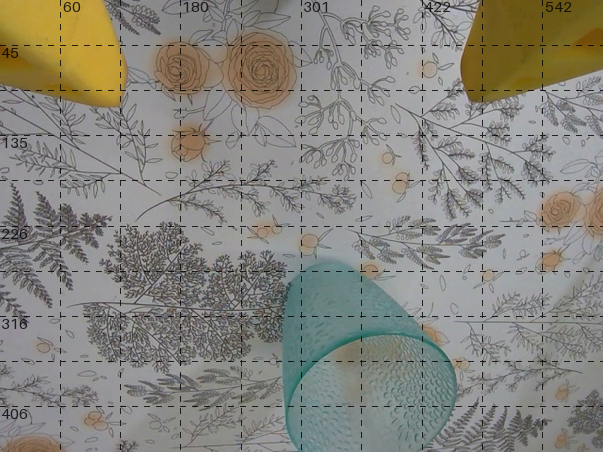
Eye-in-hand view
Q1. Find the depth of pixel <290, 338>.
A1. The depth at pixel <290, 338> is 177 mm.

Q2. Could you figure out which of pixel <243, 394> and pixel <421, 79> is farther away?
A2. Between pixel <243, 394> and pixel <421, 79>, the greater distance from the camera belongs to pixel <243, 394>.

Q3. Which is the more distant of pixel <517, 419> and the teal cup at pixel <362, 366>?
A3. Ranking pixel <517, 419> and the teal cup at pixel <362, 366> by depth, the farther comes out as pixel <517, 419>.

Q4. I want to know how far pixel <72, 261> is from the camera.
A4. By my estimate, pixel <72, 261> is 219 mm from the camera.

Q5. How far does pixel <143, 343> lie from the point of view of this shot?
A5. Looking through the camera, pixel <143, 343> is about 242 mm away.

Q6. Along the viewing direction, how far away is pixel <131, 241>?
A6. Seen from the camera, pixel <131, 241> lies at a depth of 220 mm.

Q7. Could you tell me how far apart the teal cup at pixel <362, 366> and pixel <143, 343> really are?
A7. The estimated distance from pixel <143, 343> to the teal cup at pixel <362, 366> is 143 mm.

